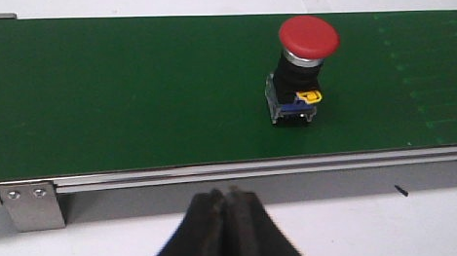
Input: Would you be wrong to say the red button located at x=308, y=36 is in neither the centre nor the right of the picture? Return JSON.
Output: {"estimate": "yes"}
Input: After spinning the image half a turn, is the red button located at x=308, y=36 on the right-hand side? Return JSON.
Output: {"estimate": "no"}
